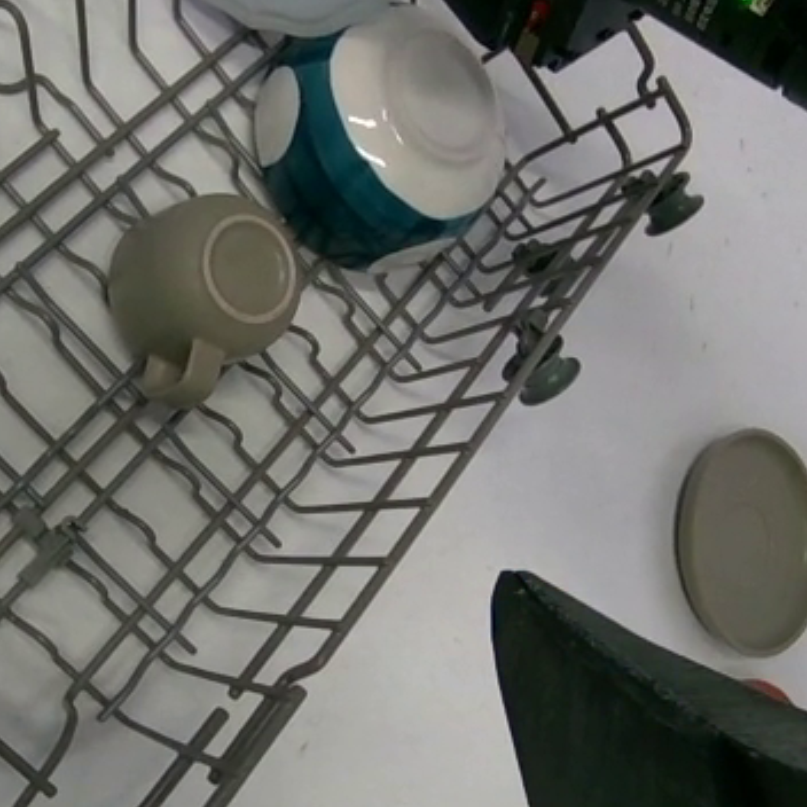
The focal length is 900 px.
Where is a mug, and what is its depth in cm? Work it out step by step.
Location: (200, 278)
Endpoints: (121, 331), (295, 258)
Size in the image = √((295 - 121)² + (331 - 258)²) = 189 px
Real size ≈ 7.3 cm
Distance from the camera = focal length × real size / size in the image = 900 × 7.3 / 189 = 34.8 cm
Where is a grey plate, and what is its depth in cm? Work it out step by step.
Location: (750, 519)
Endpoints: (750, 432), (750, 654)
Size in the image = 654 - 432 = 222 px
Real size ≈ 14.0 cm
Distance from the camera = focal length × real size / size in the image = 900 × 14.0 / 222 = 56.8 cm
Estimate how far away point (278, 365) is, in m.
0.40
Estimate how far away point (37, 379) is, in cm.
34.8
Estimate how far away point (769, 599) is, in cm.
57.4
